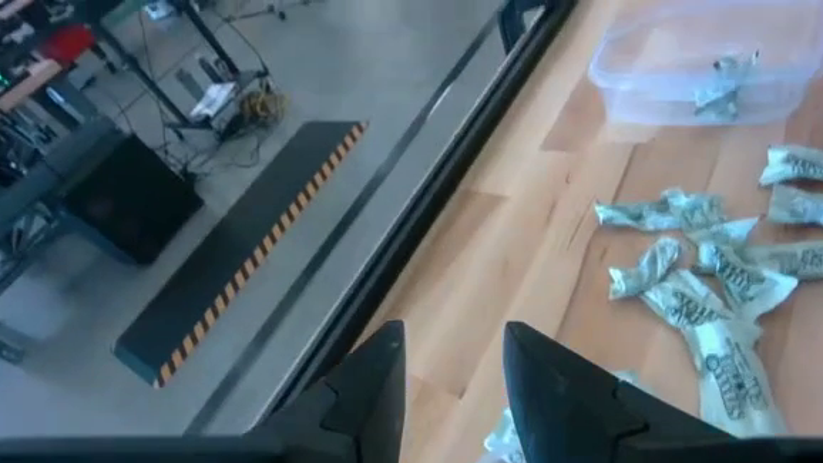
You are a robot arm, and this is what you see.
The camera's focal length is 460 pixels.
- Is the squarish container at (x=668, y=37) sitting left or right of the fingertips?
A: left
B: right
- B
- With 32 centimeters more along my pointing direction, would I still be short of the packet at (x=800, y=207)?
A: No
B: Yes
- A
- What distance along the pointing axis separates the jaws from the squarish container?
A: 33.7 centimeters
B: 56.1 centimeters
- A
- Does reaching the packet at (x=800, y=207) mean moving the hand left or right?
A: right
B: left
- A
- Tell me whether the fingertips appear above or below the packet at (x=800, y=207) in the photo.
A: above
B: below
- B
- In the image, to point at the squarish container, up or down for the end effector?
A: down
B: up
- B
